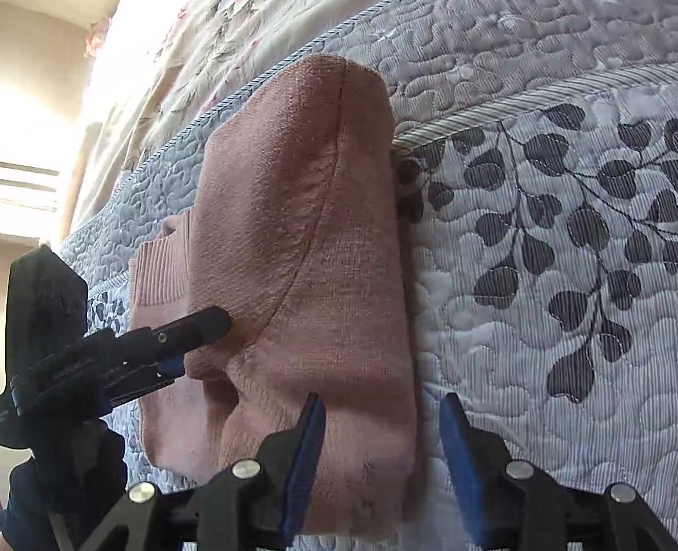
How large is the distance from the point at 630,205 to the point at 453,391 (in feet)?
0.46

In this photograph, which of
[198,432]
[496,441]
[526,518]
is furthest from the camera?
[198,432]

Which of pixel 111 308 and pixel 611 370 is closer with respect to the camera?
pixel 611 370

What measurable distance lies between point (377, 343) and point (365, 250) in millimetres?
49

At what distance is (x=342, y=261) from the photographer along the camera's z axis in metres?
0.19

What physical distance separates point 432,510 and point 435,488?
0.049 ft

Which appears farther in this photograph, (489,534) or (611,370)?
(611,370)

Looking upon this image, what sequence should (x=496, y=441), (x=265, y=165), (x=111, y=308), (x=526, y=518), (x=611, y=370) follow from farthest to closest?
(x=111, y=308), (x=265, y=165), (x=611, y=370), (x=496, y=441), (x=526, y=518)

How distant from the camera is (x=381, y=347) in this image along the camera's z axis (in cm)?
18.1

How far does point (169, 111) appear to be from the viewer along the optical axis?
1.455 feet

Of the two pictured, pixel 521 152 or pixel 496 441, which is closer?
pixel 496 441

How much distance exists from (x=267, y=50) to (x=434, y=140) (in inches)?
10.00

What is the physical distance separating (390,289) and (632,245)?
13.2cm

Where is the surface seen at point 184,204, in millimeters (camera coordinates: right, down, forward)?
(-188, -89, 400)

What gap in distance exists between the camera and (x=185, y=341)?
0.588 feet

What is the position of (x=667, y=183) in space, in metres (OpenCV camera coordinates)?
(0.163, -0.055, 0.118)

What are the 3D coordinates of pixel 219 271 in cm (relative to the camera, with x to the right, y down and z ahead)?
(-7.0, -0.3, 20.2)

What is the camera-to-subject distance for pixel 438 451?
0.18 m

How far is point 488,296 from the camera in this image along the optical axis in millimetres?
179

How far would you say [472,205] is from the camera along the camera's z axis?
0.638 ft

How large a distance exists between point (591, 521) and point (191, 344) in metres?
0.19

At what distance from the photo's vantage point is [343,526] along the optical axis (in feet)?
0.50

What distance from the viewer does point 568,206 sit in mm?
156
